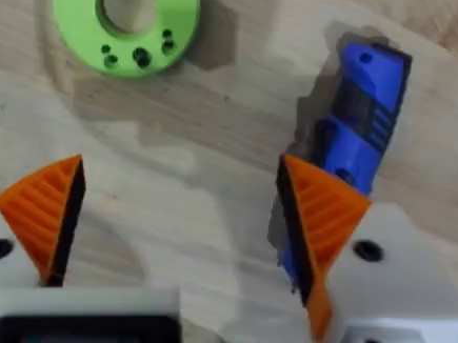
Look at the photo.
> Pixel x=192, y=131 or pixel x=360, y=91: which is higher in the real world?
pixel x=360, y=91
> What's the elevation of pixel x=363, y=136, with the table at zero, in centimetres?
3.7cm
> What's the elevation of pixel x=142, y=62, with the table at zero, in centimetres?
1.9cm
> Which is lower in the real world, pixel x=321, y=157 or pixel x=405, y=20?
pixel x=405, y=20
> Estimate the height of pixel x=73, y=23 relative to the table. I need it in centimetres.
2.0cm
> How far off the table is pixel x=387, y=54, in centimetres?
3.3cm
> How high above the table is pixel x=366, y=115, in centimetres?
3.6cm
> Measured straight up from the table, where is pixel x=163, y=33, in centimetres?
1.7cm
